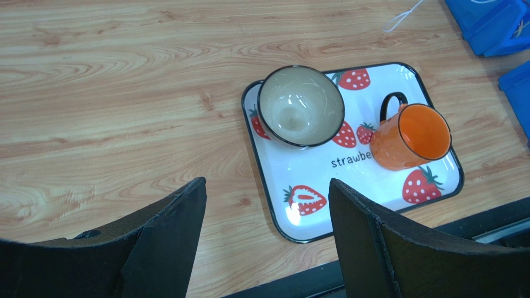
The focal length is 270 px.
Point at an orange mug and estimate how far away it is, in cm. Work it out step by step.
Location: (394, 149)
Edges: (402, 169), (422, 104)
Size in pixels = sqrt((422 - 402)^2 + (169 - 104)^2) = 68 px
Physical size: about 10.4 cm
Distance = focal length * physical size / size in pixels = 270 * 10.4 / 68 = 41.3 cm
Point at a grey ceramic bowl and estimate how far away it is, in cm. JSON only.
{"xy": [300, 102], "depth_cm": 43.9}
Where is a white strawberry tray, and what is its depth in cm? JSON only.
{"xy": [297, 170], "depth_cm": 42.5}
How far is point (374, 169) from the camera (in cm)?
45.2
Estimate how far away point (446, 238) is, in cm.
7.1
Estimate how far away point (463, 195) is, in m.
0.474
